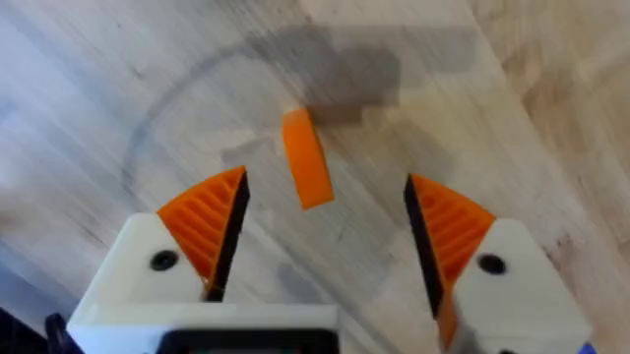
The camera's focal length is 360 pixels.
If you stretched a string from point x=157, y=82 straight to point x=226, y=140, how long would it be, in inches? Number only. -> 2.5
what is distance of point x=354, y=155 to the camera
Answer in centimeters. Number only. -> 29.0
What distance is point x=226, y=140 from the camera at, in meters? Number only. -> 0.279
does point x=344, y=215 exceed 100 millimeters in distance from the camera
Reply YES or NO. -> YES.
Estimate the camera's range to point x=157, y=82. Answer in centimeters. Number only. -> 26.1
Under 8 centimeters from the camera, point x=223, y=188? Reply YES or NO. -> NO.
